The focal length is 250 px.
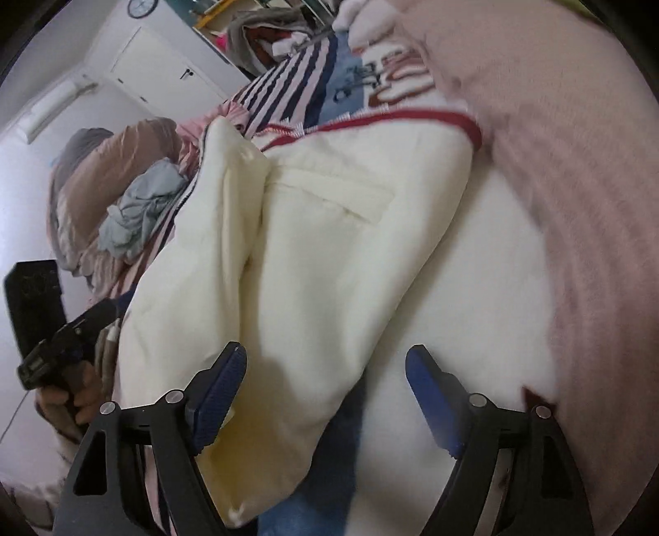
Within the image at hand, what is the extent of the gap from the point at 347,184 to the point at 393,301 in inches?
3.11

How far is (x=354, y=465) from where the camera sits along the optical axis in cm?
10.2

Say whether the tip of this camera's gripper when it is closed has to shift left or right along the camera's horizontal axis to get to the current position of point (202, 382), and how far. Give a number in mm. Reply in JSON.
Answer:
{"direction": "left", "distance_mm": 44}

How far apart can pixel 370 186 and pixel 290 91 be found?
477mm

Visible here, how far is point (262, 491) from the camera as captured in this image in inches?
3.46

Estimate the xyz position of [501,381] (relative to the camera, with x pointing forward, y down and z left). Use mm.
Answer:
(84, 43, -77)

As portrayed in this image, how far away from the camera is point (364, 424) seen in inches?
4.36

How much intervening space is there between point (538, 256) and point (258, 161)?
18.9 centimetres

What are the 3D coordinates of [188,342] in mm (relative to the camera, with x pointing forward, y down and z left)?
(113, 31, 68)

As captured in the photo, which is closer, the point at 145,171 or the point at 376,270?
the point at 376,270

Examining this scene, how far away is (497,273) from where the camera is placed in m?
0.10

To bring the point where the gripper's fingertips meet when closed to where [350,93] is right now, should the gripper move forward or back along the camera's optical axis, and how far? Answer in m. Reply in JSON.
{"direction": "forward", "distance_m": 0.148}

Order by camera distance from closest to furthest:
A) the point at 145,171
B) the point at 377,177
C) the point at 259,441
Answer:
the point at 259,441
the point at 377,177
the point at 145,171

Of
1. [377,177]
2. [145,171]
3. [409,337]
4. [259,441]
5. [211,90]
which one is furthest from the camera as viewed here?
[211,90]

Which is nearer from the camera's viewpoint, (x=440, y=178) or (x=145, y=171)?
(x=440, y=178)

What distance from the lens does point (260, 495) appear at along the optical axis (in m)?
0.09

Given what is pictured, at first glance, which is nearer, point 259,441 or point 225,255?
point 259,441

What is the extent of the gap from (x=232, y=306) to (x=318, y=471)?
0.10 meters

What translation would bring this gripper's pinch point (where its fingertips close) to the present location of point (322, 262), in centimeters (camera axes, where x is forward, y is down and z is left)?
(0.2, -4.6, 0.2)

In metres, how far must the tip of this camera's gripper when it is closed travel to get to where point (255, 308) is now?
0.04

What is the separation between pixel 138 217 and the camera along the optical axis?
0.48 metres

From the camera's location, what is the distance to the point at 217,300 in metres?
0.12

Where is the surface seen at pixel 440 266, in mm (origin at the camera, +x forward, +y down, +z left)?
(123, -8, -61)

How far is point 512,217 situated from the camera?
0.350 ft

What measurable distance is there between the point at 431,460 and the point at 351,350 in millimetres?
66

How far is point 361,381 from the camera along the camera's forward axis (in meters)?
0.12

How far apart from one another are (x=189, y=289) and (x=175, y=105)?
3481mm
